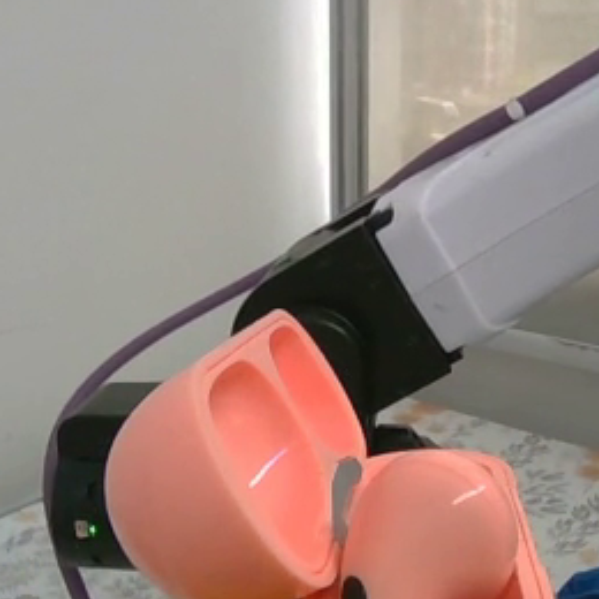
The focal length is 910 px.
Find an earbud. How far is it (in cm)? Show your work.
Position in the image: (429, 558)
Edge pixels: (344, 543), (517, 543)
Apparent span = 517 − 344 = 173 px
Real span ≈ 1.5 cm
Depth = focal length × real span / apparent span = 910 × 1.5 / 173 = 7.9 cm
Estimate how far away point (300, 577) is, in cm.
7.2
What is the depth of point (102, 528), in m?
0.330
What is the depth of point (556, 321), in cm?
96.4
